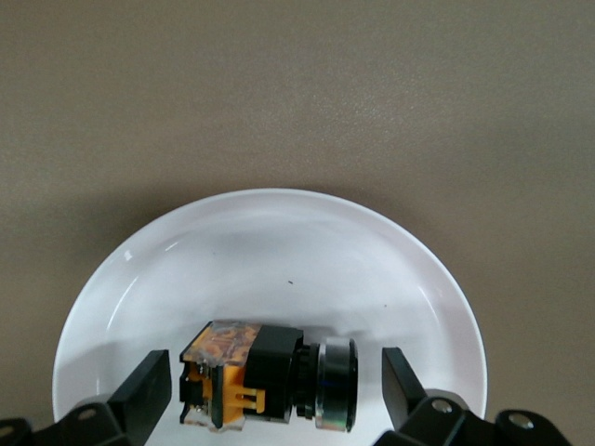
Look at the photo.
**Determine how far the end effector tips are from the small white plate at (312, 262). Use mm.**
approx. 46 millimeters

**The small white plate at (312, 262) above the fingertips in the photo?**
yes

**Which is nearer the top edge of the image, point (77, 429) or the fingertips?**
the fingertips

